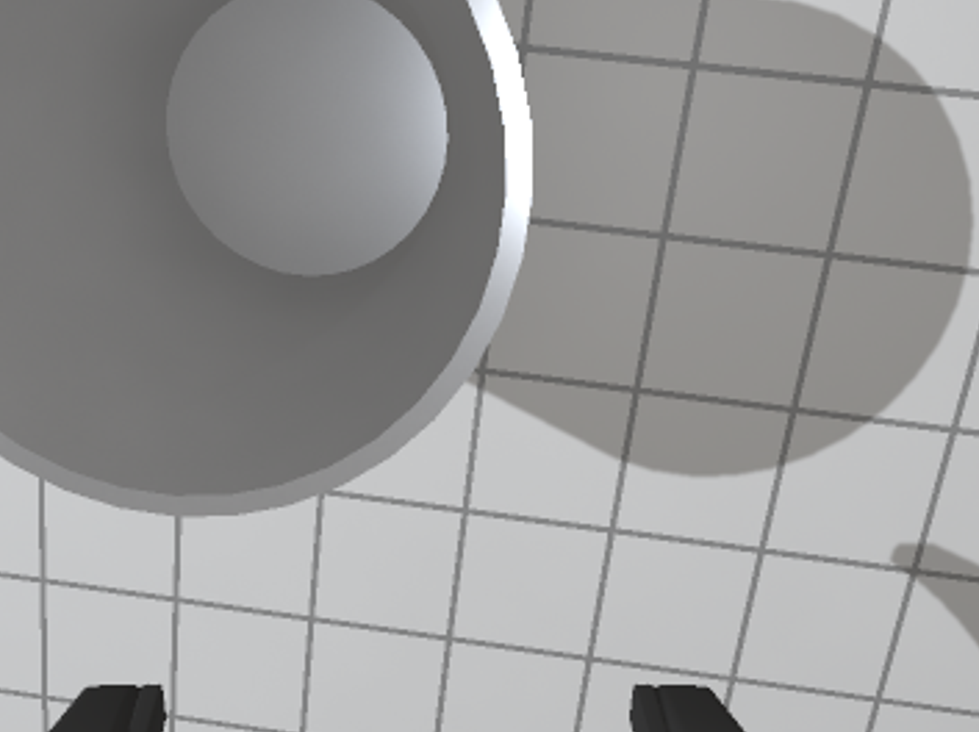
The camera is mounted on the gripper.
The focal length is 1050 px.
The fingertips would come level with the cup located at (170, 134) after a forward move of 0.13 m.
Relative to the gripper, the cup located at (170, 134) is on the left.
